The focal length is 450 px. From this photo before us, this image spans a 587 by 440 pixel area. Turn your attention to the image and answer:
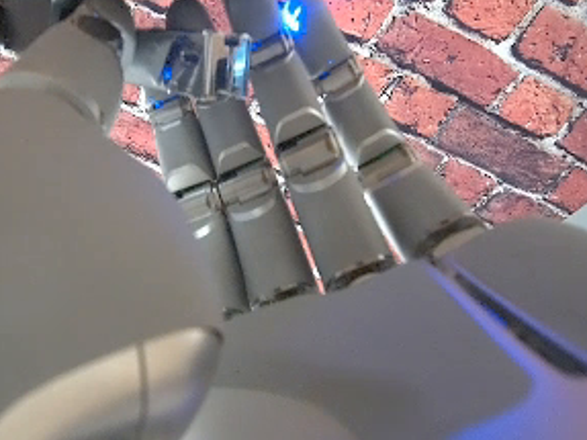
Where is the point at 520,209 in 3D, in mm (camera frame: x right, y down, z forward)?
(327, -17, 774)

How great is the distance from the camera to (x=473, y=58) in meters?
0.623

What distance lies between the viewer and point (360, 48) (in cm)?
59.7

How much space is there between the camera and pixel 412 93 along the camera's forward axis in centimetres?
64.2

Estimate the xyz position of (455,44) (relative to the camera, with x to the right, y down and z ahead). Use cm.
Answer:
(19.1, -20.2, 60.8)

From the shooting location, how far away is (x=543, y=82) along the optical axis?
0.653 meters

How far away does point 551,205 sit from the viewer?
772 mm

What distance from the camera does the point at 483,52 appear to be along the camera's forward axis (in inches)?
24.38

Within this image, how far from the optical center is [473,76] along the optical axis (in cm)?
63.7

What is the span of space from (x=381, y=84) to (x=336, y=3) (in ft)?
0.398

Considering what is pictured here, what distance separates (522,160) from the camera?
28.41 inches

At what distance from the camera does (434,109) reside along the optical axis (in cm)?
66.0

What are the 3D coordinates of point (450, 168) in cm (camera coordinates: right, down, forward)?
(21.7, -7.1, 72.1)
